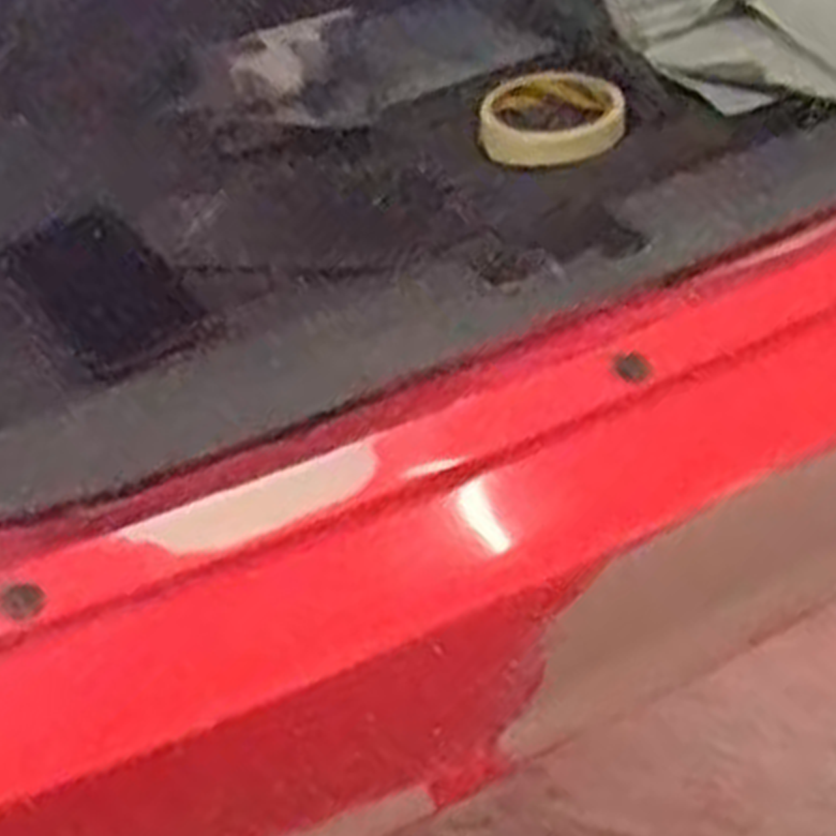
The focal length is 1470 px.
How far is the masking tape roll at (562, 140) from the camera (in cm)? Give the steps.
Edges: (477, 118), (627, 118)
Real size: about 10.2 cm
Size in the image = 627 - 477 = 150 px
Depth = focal length * real size / size in the image = 1470 * 10.2 / 150 = 100.0 cm
